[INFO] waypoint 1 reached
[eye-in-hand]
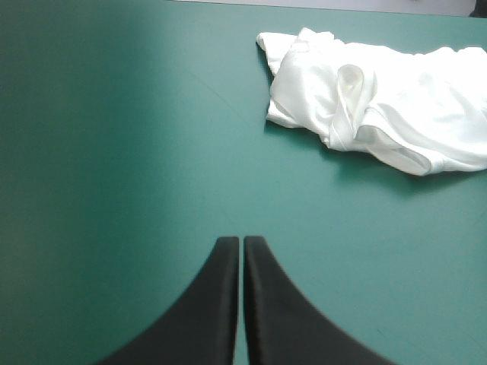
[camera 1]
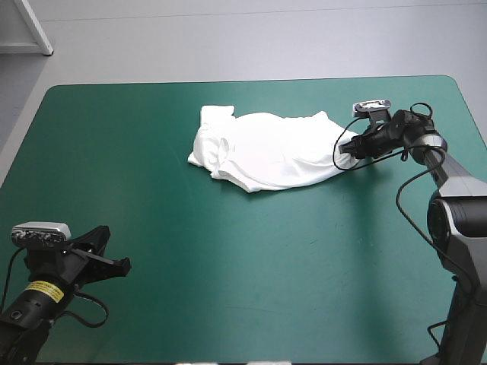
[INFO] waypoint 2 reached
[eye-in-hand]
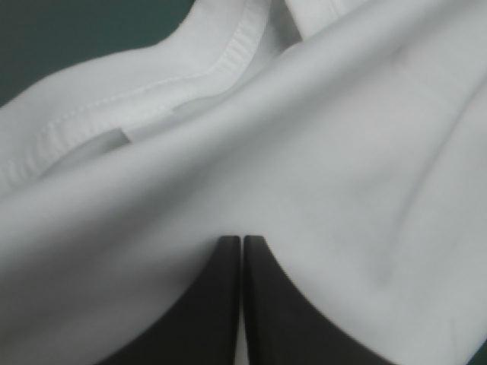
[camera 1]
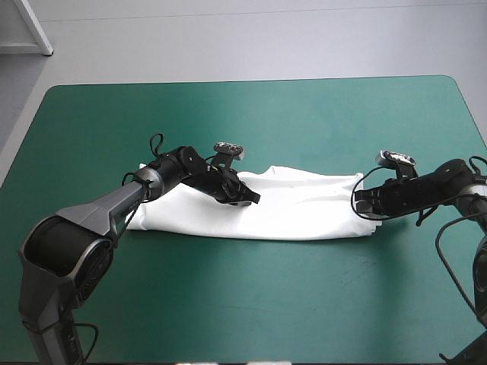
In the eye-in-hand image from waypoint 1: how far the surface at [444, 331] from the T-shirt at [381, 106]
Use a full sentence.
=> The straight-line distance between the surface at [444, 331] and the T-shirt at [381, 106] is 0.217 m.
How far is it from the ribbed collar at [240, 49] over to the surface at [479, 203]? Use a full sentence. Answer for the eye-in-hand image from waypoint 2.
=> A string stretched from the ribbed collar at [240, 49] to the surface at [479, 203] would measure 0.130 m.
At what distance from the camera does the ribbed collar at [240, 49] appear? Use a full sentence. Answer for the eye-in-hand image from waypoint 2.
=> The depth at the ribbed collar at [240, 49] is 0.131 m.
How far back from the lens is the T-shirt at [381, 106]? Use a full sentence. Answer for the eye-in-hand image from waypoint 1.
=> The z-distance from the camera to the T-shirt at [381, 106] is 0.399 m.
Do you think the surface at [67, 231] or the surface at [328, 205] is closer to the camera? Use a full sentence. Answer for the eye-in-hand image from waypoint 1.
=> From the camera's viewpoint, the closer of the surface at [67, 231] and the surface at [328, 205] is the surface at [67, 231].
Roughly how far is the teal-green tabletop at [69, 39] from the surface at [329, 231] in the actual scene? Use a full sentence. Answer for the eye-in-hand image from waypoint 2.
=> Between the teal-green tabletop at [69, 39] and the surface at [329, 231], the distance is 0.109 m.
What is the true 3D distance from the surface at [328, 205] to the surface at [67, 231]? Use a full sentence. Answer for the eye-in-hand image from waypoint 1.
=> The straight-line distance between the surface at [328, 205] and the surface at [67, 231] is 0.239 m.
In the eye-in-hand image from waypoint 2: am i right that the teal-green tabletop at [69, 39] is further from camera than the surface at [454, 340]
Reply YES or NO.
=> NO.
